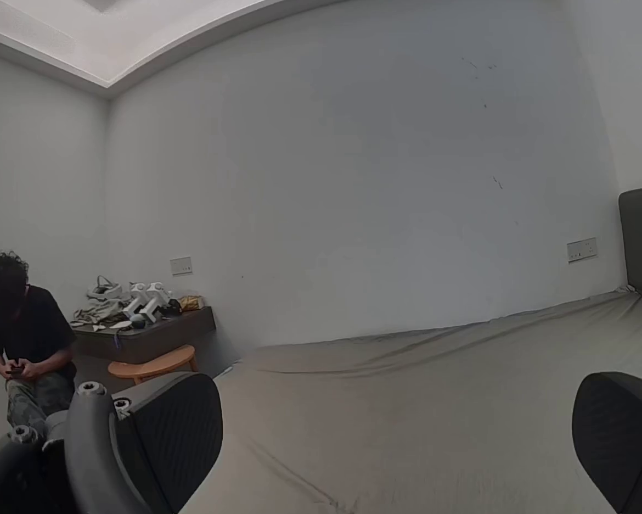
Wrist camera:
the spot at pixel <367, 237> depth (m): 1.5
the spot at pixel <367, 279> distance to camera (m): 1.5
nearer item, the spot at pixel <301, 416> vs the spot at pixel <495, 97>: spot at pixel <301, 416>
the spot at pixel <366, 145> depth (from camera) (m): 1.4
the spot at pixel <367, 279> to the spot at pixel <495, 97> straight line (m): 1.1
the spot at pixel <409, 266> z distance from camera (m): 1.4
